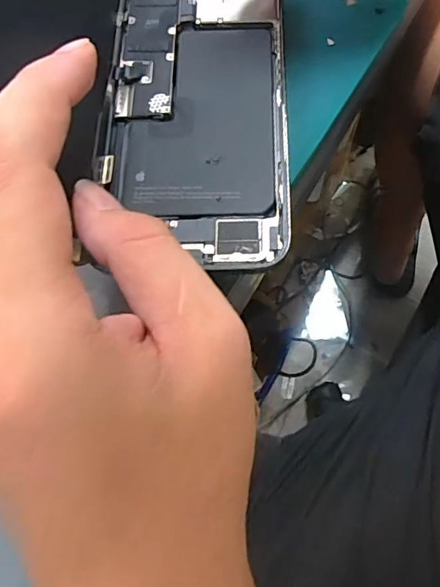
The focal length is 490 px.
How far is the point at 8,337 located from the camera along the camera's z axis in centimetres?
11.0

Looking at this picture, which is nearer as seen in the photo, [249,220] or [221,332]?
[221,332]

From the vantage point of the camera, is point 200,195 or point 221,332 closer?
point 221,332

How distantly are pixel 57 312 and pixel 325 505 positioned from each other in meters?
0.343

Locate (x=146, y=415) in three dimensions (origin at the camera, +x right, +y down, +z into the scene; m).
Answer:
(-0.016, 0.026, 0.126)

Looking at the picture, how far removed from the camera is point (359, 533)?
389mm

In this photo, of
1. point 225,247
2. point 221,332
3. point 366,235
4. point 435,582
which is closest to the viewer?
point 221,332

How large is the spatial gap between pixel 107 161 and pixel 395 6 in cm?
15.8

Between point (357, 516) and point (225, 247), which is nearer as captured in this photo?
point (225, 247)

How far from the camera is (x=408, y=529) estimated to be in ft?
1.270

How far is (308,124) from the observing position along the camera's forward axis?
201 mm

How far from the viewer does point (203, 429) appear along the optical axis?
5.35 inches

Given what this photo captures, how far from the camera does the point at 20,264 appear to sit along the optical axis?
0.365 ft

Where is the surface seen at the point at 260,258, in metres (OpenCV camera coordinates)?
(0.016, -0.015, 0.184)

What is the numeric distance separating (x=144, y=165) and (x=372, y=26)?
0.427 ft

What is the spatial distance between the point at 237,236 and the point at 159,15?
0.112 meters

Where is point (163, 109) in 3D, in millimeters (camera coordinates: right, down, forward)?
(-24, -78, 198)

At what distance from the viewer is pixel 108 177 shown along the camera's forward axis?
0.633ft

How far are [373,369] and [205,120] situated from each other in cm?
77.1

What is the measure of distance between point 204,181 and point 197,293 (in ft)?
0.203

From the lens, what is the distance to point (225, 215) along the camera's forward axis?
188 millimetres

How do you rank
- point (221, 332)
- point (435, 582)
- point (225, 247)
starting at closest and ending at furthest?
point (221, 332) → point (225, 247) → point (435, 582)

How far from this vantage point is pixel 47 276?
11.4 cm
